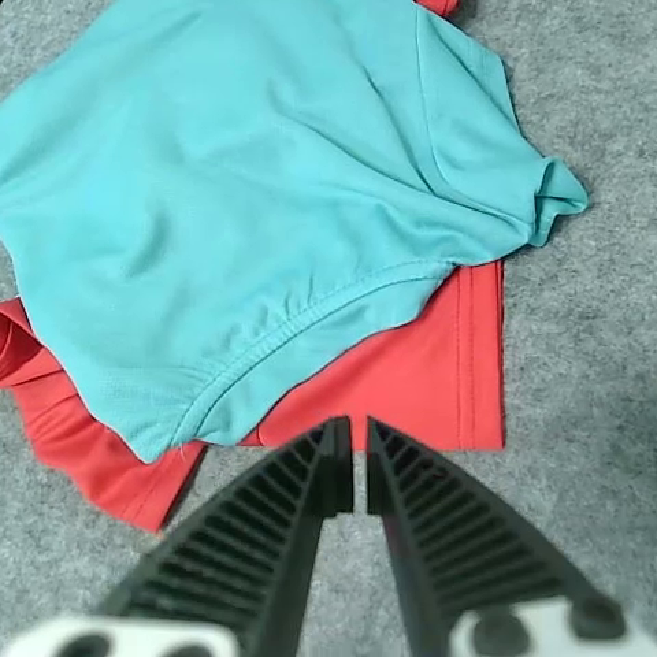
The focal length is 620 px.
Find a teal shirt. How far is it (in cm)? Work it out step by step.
Position in the image: (234, 188)
Edge pixels: (30, 316), (464, 34)
Size in the image = √((464 - 30)² + (316 - 34)²) = 518 px
Physical size ≈ 23.2 cm
Depth = focal length · physical size / size in the image = 620 · 23.2 / 518 = 27.8 cm
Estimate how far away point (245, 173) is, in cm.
29.2
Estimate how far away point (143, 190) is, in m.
0.29
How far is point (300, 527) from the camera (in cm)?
9.8
